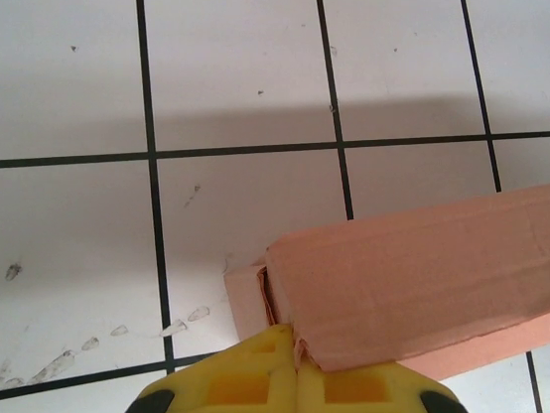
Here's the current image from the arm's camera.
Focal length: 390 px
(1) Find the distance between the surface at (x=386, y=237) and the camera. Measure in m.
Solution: about 0.101 m
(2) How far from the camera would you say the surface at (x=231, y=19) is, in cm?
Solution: about 21.4 cm
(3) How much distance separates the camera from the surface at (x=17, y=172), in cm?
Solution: about 18.2 cm
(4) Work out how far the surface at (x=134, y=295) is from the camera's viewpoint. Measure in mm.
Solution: about 185 mm
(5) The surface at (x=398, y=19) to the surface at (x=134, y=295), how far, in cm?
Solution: about 21.7 cm
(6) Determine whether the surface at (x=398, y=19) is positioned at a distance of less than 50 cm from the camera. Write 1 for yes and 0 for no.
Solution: 1
